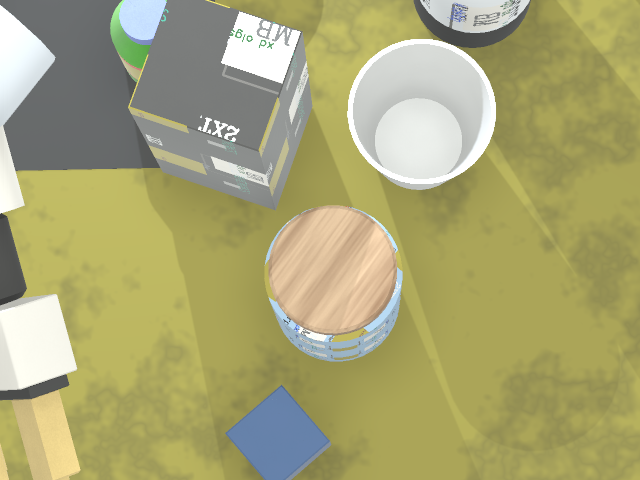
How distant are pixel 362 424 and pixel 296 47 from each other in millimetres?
279

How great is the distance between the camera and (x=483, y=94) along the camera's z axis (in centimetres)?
129.7

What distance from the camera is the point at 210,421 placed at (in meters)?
1.36

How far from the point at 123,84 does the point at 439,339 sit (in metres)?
0.26

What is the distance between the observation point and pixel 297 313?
121.8 cm

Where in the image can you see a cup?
(421,112)

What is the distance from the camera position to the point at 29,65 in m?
1.02

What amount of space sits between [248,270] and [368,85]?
0.15 meters

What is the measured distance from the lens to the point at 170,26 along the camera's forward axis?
3.901ft

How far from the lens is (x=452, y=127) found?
1.38m

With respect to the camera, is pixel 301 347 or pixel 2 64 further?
pixel 301 347

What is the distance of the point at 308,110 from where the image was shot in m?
1.37

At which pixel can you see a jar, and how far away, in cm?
[334, 282], 122.0 cm

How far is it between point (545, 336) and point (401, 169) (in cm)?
13.8

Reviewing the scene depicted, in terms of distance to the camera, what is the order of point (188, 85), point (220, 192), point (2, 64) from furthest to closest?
1. point (220, 192)
2. point (188, 85)
3. point (2, 64)

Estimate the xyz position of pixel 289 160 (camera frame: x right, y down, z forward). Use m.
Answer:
(-0.019, -0.049, 1.354)

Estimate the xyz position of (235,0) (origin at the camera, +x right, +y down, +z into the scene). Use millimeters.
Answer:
(-54, -153, 1396)

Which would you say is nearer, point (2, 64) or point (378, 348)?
point (2, 64)

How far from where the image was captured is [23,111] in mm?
1389
